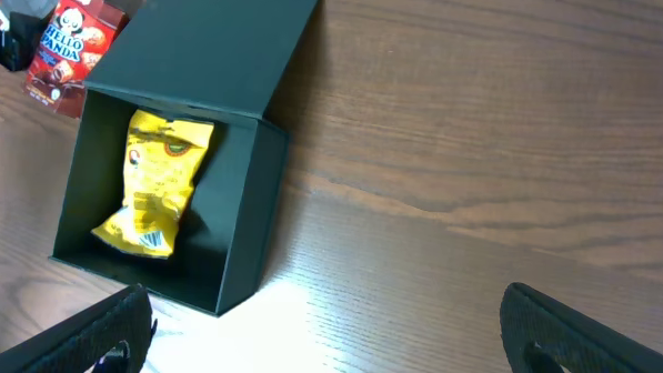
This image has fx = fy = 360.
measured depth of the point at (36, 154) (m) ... 0.461
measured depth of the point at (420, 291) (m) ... 0.357
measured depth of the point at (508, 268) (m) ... 0.342
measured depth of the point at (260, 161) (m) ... 0.334
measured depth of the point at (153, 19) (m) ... 0.387
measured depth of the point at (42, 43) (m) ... 0.407
